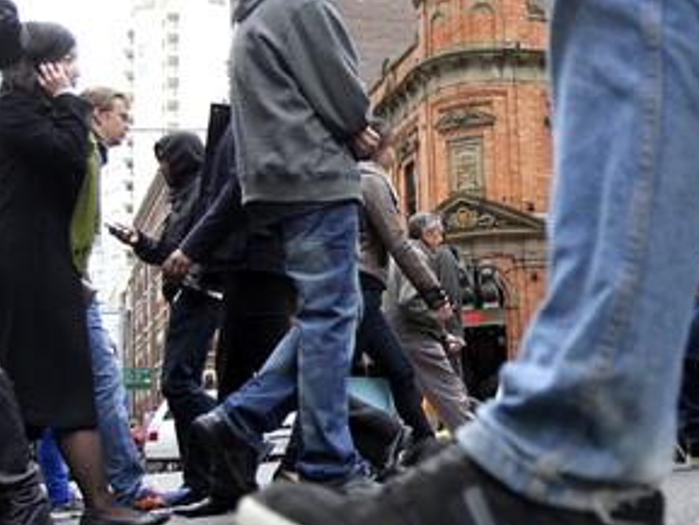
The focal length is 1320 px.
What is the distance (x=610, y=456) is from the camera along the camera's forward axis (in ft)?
4.45

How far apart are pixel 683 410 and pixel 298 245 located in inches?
73.9

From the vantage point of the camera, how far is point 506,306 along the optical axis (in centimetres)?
3491

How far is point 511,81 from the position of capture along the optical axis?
35827 mm

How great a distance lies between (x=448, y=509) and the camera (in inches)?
53.0

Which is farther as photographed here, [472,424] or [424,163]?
[424,163]

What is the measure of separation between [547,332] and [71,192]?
3109 millimetres

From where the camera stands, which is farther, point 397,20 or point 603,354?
point 397,20

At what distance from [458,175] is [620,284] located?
3512 cm

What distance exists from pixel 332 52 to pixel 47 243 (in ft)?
3.91

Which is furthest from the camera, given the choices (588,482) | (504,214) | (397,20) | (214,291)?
(397,20)

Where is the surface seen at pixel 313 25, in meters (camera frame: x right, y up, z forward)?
(-0.13, 0.84, 4.69)

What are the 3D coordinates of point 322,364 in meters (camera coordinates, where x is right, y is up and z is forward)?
(-0.09, -0.35, 4.58)

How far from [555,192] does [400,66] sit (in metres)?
38.7

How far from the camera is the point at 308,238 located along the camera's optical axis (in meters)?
4.62

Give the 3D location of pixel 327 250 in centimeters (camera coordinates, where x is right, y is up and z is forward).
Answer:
(-7, 4, 460)

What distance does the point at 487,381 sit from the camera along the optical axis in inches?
1339

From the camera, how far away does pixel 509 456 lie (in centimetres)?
137

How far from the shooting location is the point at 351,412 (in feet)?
20.2

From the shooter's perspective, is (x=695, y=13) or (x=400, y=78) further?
(x=400, y=78)

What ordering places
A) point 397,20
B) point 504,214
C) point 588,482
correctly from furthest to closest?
point 397,20 > point 504,214 > point 588,482

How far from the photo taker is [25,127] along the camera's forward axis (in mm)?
4178

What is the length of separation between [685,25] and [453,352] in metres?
6.15
